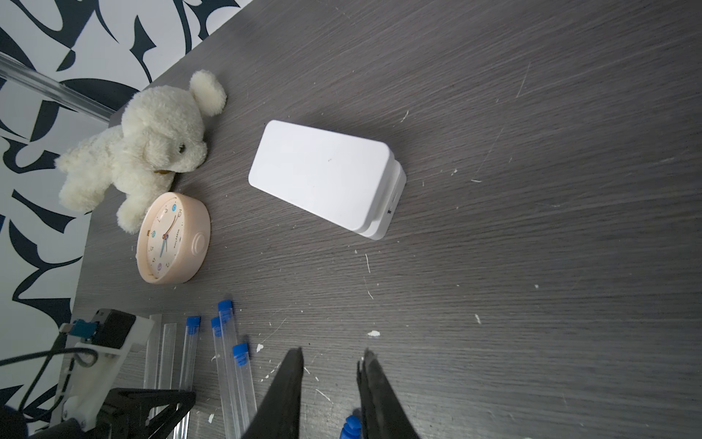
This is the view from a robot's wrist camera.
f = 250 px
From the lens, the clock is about 342 mm away.
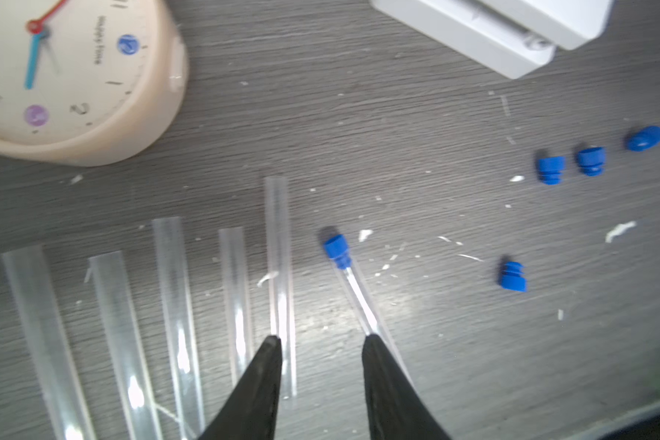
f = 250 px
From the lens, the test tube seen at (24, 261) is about 152 mm away.
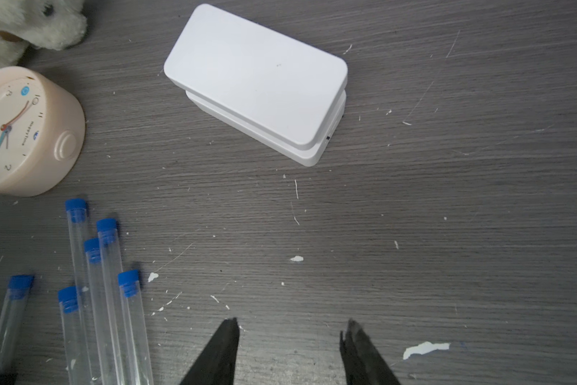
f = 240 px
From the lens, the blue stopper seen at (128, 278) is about 216 mm away.
